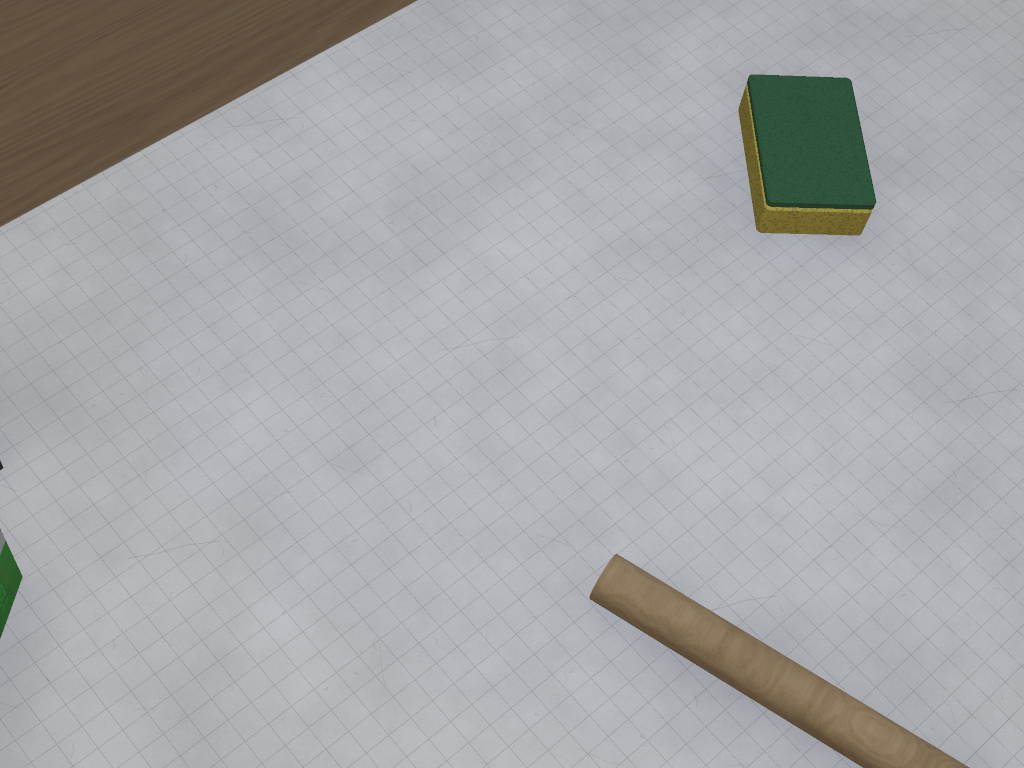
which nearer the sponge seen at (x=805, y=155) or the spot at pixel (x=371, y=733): spot at pixel (x=371, y=733)
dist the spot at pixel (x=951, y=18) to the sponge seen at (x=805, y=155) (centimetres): 19.2
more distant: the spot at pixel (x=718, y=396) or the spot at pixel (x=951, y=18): spot at pixel (x=951, y=18)
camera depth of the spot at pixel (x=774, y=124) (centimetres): 84.0
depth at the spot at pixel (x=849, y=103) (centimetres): 85.4
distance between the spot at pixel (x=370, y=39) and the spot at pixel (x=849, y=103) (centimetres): 28.5
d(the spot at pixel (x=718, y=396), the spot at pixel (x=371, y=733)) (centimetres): 25.4
